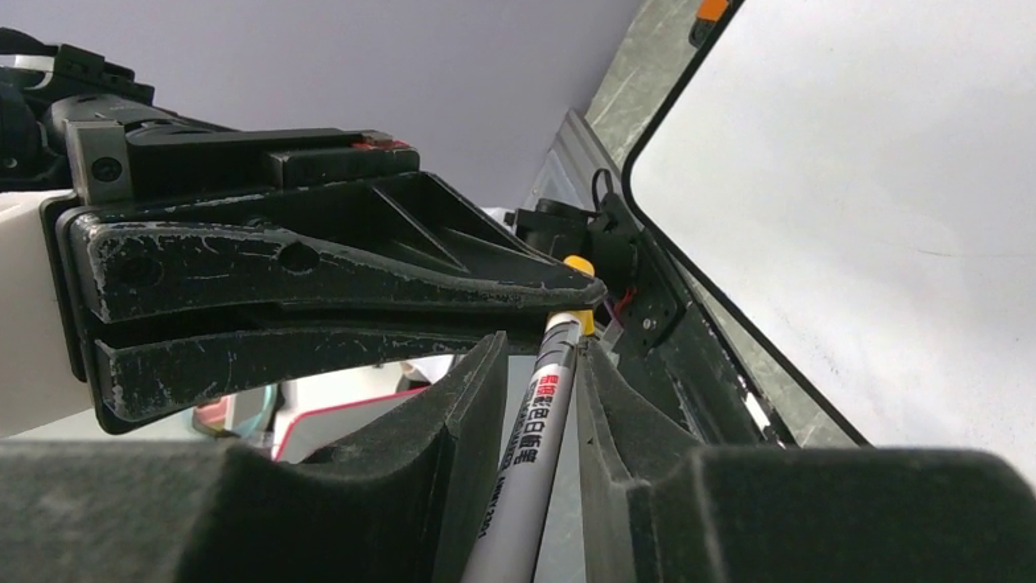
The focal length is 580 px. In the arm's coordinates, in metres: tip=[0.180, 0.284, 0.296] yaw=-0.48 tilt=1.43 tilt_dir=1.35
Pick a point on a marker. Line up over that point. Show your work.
Marker: pixel (539, 450)
Going straight down, the gripper lands at: (967, 413)
Error right in the picture: about 0.035 m, ignoring height (the point only appears left of the landing spot because of the viewpoint)
Error up in the picture: about -0.030 m
Picture right, in the arm's axes = (cos(yaw), sin(yaw)) = (cos(-0.48), sin(-0.48)) = (0.887, -0.462)
Picture up, in the arm's axes = (-sin(yaw), cos(yaw)) = (0.462, 0.887)
Move = error right * picture right + error up * picture up = 0.035 * (0.887, -0.462) + (-0.030) * (0.462, 0.887) = (0.017, -0.043) m
Target = tip + move = (0.180, 0.284) + (0.017, -0.043) = (0.197, 0.241) m
Length of the move = sqrt(0.017^2 + (-0.043)^2) = 0.046 m
Lined up to begin with (within 0.02 m)? 0.046 >= 0.02, so no
